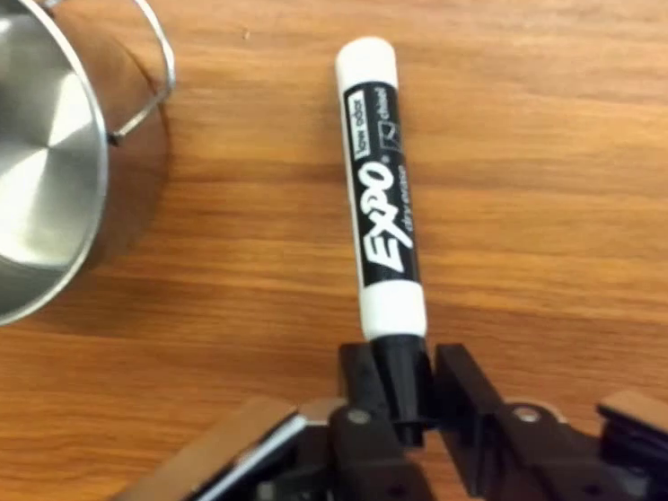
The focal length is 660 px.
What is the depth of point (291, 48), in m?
0.221
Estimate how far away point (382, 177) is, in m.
0.182
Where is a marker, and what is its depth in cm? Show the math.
Position in the image: (391, 295)
Opposite edges: (353, 232), (413, 226)
Size in the image = √((413 - 353)² + (232 - 226)²) = 60 px
Physical size ≈ 1.6 cm
Distance from the camera = focal length × physical size / size in the image = 660 × 1.6 / 60 = 17.6 cm
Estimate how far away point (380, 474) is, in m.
0.101
